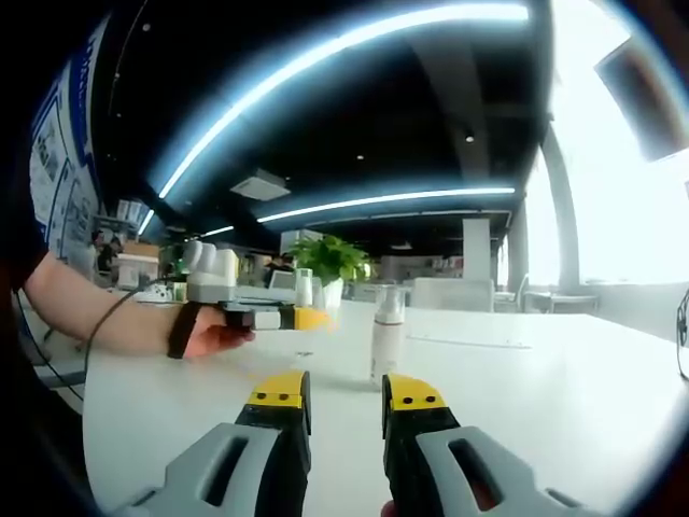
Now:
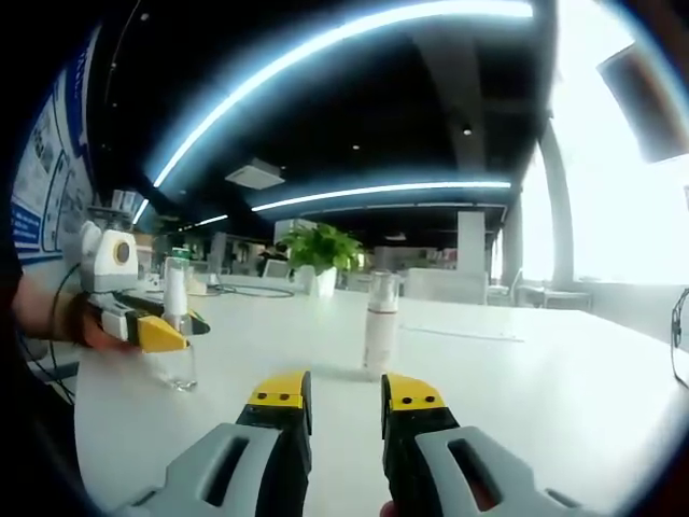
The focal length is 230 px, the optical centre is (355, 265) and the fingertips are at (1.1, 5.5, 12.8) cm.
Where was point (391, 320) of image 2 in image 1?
[397, 331]
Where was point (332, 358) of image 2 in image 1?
[337, 368]
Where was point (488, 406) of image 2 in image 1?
[493, 412]
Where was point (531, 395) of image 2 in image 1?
[537, 401]
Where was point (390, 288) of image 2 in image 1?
[396, 299]
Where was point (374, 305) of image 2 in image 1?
[380, 316]
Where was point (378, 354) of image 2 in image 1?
[384, 365]
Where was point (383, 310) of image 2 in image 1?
[389, 322]
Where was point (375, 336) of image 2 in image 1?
[381, 347]
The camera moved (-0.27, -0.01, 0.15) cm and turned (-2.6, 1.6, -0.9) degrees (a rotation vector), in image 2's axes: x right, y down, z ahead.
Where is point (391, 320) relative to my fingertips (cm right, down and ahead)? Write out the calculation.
Same point in image 1: (397, 331)
Lens distortion: small
With the camera's turn undone = (397, 331) rotated by (2.6, -1.6, 0.9) degrees = (389, 320)
Parallax in x = 389 - 391 = -2 px, too small to triangulate
Estimated depth ≈ 24.1 cm
Right of the camera ≈ 3.9 cm
Down from the camera ≈ 5.9 cm
From the fingertips = (right, down, depth) - fingertips = (3.9, 5.9, 24.1) - (1.1, 5.5, 12.8) = (2.8, 0.4, 11.3) cm
Between the fingers? no
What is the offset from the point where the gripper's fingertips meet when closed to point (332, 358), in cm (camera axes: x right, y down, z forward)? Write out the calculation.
Same point in image 1: (337, 368)
Lens distortion: small
With the camera's turn undone = (337, 368) rotated by (2.6, -1.6, 0.9) degrees = (329, 356)
Parallax in x = 329 - 332 = -3 px, too small to triangulate
Estimated depth ≈ 29.9 cm
Right of the camera ≈ -3.2 cm
Down from the camera ≈ 12.8 cm
From the fingertips = (right, down, depth) - fingertips = (-3.2, 12.8, 29.9) - (1.1, 5.5, 12.8) = (-4.3, 7.3, 17.1) cm
Between the fingers? no
